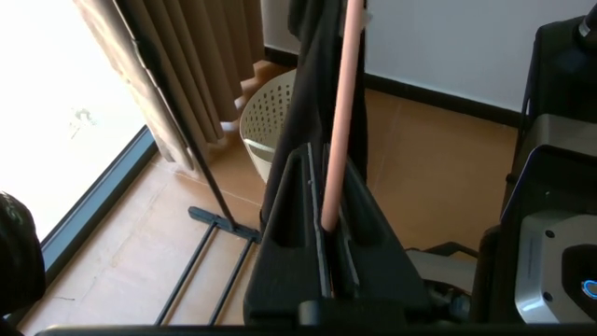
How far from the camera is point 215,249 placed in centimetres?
113.0

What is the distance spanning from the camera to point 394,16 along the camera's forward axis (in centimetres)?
121.8

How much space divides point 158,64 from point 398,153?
1076mm

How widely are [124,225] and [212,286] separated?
0.45 meters

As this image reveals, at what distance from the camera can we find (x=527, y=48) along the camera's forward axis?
1.12m

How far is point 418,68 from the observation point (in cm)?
136.3

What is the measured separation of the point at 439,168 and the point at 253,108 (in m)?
0.82

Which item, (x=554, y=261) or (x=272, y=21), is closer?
(x=554, y=261)

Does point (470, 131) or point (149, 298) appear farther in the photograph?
point (470, 131)

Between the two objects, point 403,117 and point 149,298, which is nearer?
point 149,298

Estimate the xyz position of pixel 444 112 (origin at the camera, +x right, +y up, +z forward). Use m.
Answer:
(0.711, 0.265, 1.456)

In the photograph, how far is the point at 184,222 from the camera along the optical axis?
46.94 inches

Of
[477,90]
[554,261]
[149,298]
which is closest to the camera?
[554,261]

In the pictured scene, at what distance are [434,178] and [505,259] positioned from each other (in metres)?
1.01

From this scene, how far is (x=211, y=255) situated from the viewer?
1117 millimetres

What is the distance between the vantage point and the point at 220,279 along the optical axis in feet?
3.52

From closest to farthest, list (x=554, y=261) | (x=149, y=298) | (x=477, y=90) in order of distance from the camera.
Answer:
(x=554, y=261)
(x=149, y=298)
(x=477, y=90)

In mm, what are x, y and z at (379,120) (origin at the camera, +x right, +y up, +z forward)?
(392, 222, 1443)

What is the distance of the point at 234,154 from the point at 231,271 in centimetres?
52.2

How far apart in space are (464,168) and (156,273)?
4.211ft

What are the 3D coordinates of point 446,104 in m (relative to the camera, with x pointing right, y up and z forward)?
(0.709, 0.301, 1.433)

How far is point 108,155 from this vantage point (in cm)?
132.9

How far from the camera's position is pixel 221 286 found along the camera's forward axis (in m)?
1.06
